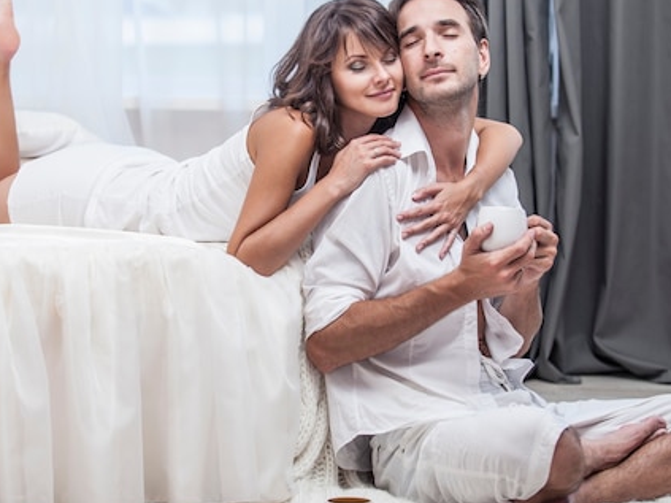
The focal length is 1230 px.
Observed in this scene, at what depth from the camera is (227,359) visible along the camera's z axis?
2.05m

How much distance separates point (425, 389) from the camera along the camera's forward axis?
6.76 feet

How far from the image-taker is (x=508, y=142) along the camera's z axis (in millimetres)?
2385

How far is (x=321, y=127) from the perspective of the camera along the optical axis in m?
2.21

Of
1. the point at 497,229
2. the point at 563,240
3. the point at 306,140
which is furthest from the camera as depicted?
the point at 563,240

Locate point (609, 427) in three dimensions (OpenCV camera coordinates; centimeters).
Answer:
(48, 31, 215)

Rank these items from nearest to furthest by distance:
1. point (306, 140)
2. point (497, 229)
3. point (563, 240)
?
point (497, 229)
point (306, 140)
point (563, 240)

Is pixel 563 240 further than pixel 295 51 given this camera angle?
Yes

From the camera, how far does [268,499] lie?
2.05m

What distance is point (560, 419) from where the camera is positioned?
1884 millimetres

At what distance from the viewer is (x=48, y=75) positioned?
141 inches

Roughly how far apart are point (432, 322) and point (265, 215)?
1.25 ft

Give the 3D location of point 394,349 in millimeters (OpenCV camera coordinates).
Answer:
(100, 168, 2095)

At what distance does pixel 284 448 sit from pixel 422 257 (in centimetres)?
40

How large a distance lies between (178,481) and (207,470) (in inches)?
2.2

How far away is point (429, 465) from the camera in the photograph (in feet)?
6.40

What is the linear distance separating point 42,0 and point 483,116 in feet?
4.38

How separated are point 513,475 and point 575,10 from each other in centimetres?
206

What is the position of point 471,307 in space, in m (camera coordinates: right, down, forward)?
(0.23, 0.09, 2.10)

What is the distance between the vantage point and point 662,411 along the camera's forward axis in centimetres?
212

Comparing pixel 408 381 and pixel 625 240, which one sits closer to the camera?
pixel 408 381

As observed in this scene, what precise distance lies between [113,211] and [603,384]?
1.56 meters

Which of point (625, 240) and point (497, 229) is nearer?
point (497, 229)
